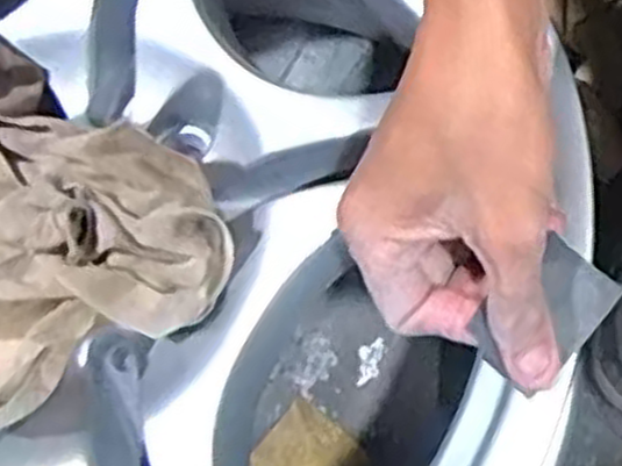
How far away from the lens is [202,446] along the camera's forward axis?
380 millimetres

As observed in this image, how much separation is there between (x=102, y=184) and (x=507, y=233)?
179 mm

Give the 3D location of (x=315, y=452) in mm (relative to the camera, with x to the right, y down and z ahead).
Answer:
(7, 126, 561)

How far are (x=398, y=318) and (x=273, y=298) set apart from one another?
2.43 inches

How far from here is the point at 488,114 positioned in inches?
11.27

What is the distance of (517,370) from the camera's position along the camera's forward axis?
0.329m

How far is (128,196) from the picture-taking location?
0.395 meters

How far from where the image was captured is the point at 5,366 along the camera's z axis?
426mm

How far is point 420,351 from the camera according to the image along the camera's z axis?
57.2 cm

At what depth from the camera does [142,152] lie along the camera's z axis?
15.23 inches

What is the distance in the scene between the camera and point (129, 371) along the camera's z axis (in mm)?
431

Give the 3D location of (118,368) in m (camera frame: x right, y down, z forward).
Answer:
(-0.079, 0.057, 0.431)

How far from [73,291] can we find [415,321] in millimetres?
143

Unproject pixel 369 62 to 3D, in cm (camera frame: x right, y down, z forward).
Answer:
(4.2, -11.9, 63.2)

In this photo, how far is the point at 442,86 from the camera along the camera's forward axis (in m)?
0.291
